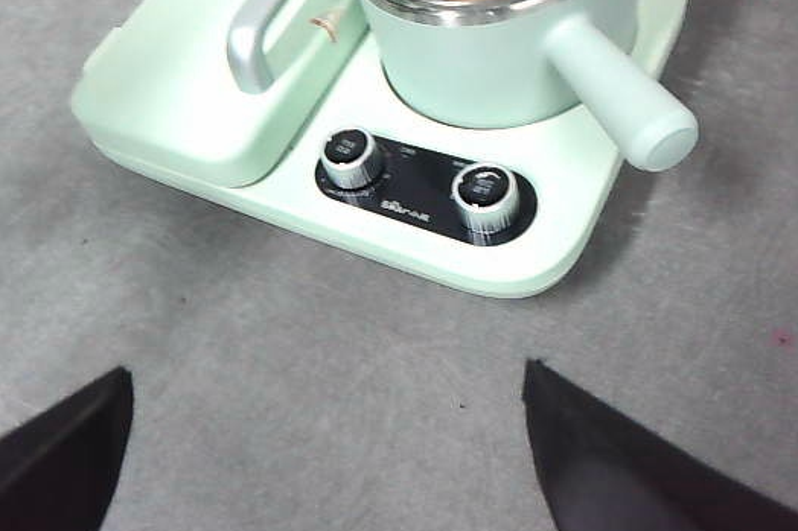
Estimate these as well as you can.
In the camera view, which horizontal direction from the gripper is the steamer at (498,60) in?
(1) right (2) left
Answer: 1
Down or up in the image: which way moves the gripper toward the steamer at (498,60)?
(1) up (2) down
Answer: 1
